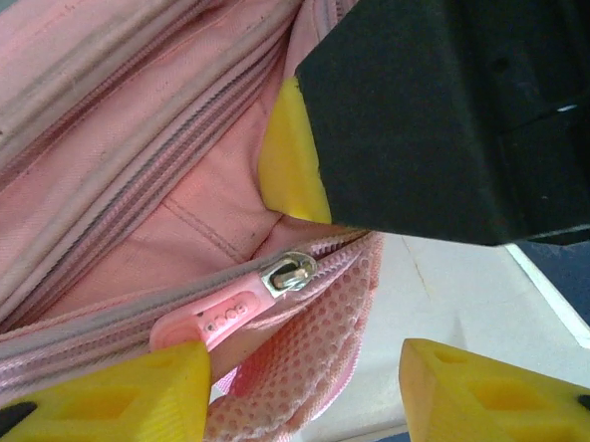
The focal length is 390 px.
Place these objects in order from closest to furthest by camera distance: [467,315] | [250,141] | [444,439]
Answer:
1. [444,439]
2. [250,141]
3. [467,315]

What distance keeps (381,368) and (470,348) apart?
73mm

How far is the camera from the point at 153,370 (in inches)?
2.99

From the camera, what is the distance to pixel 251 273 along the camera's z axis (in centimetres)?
9.5

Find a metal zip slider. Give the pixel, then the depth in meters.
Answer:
(290, 273), 0.094 meters

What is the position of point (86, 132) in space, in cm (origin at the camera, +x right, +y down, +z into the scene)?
(-6.0, -2.5, 11.1)

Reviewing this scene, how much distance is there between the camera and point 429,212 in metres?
0.072

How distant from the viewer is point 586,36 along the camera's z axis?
0.206 ft

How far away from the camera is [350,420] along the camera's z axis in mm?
260

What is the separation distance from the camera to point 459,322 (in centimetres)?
29.0

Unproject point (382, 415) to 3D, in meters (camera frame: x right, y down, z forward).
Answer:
(0.059, 0.132, 0.265)

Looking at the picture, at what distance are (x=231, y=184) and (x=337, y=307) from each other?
0.154 feet

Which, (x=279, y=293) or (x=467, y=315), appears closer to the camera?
(x=279, y=293)

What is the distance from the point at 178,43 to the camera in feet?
0.387

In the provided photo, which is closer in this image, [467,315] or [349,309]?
[349,309]

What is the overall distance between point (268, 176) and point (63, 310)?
0.069m

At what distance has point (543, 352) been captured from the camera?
0.989 ft
